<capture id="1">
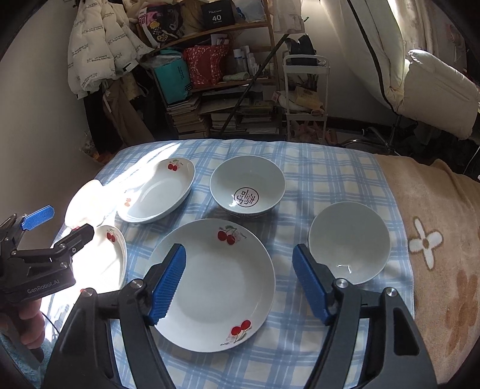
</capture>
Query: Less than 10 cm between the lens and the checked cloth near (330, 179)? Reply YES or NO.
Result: NO
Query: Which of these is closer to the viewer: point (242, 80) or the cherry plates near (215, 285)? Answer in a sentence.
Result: The cherry plates near (215, 285) are nearer.
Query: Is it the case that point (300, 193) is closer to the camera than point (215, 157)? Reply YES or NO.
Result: YES
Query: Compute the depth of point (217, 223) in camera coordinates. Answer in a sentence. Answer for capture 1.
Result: Its depth is about 26.7 cm.
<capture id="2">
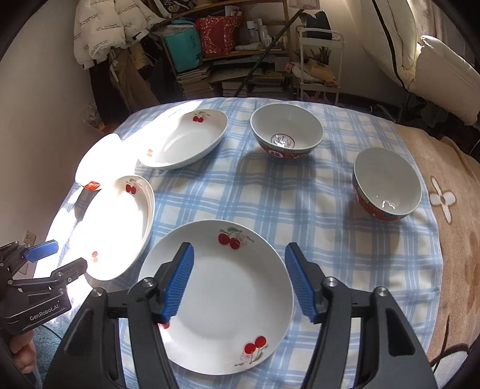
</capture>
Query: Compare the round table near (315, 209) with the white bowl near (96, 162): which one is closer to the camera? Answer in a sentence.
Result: The nearer one is the round table.
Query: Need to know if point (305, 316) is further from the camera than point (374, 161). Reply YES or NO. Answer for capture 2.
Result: NO
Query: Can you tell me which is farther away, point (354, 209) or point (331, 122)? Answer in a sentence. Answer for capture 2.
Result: Point (331, 122) lies farther out.
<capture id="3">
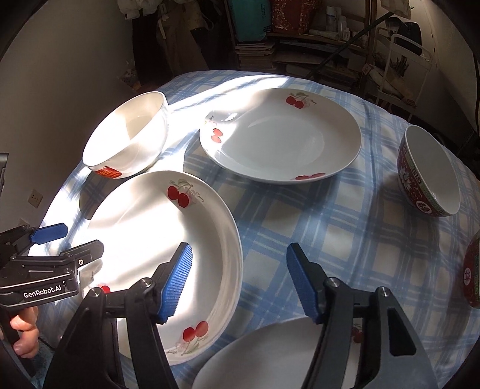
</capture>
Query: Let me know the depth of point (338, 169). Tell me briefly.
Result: Somewhere near 14.0 cm.
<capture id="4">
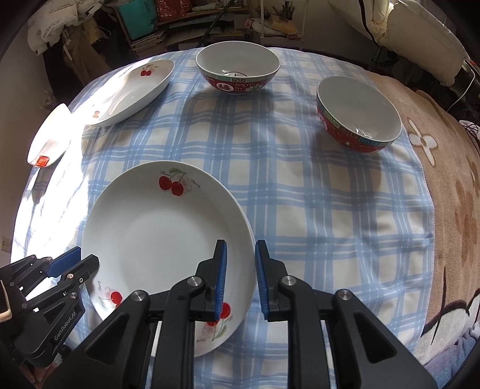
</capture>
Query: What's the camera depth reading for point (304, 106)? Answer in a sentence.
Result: It's roughly 21.8 cm from the lens.
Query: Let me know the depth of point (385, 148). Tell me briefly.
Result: Somewhere near 18.5 cm.
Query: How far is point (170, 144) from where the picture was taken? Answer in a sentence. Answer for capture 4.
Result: The depth is 20.9 cm.
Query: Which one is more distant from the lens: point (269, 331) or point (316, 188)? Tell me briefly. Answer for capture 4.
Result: Point (316, 188), I'd say.
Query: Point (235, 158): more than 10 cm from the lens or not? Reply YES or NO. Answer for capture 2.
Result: YES
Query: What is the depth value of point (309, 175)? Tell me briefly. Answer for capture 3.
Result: Depth: 16.3 cm.
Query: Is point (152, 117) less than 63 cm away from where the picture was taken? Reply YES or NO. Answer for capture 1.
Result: NO
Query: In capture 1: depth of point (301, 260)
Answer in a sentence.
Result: Its depth is about 9.7 cm.
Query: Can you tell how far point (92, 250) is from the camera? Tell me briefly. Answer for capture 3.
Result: Around 13.2 cm.
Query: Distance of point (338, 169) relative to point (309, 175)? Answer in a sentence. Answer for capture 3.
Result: It comes to 3.1 cm.
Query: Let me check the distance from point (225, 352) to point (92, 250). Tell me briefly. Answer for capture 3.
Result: Roughly 14.8 cm.
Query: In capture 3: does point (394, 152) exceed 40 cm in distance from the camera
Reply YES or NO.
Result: NO
